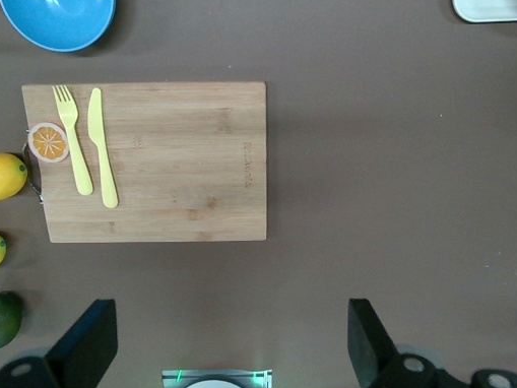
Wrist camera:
the wooden board near (186, 143) relative to the jaws, all three axes please
Measure in cm. A rough figure will do. Say it as you would aloud.
Left: nine centimetres; up: five centimetres; forward: thirty-nine centimetres
